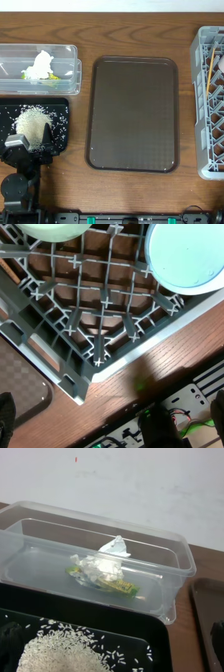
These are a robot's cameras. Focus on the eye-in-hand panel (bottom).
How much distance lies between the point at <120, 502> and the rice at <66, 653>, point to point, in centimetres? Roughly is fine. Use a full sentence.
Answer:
Taking depth into account, the point at <120, 502> and the rice at <66, 653> are 44 cm apart.
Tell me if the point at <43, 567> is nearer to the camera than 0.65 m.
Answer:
yes
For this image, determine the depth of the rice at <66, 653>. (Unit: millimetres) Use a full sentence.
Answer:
Seen from the camera, the rice at <66, 653> lies at a depth of 250 mm.
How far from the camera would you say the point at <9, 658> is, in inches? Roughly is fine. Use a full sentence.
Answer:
The estimated depth of the point at <9, 658> from the camera is 4 in.
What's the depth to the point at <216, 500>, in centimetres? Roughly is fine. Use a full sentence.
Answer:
The point at <216, 500> is at a depth of 54 cm.
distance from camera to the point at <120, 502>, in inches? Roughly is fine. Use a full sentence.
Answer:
Looking through the camera, the point at <120, 502> is about 23 in away.
